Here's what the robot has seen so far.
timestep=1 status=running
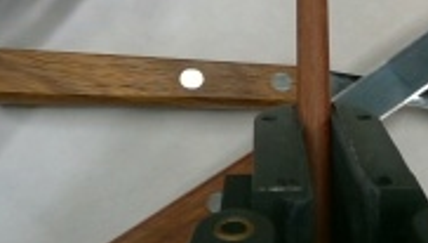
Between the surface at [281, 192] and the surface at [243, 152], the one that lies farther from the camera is the surface at [243, 152].
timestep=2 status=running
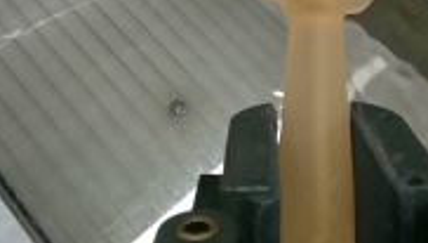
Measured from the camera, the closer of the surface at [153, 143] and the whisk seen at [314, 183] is the whisk seen at [314, 183].
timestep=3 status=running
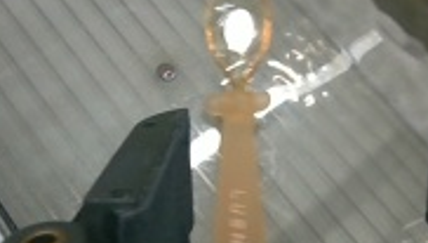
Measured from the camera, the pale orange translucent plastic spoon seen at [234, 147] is twenty centimetres away.
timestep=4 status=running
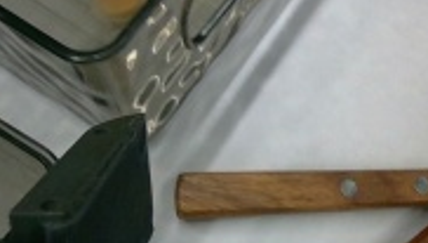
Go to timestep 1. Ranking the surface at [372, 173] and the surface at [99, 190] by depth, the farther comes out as the surface at [99, 190].
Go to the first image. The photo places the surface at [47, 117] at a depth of sixteen centimetres.
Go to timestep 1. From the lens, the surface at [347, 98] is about fifteen centimetres away.
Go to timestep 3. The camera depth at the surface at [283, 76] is twenty-two centimetres.
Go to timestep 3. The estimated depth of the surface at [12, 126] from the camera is twenty centimetres.
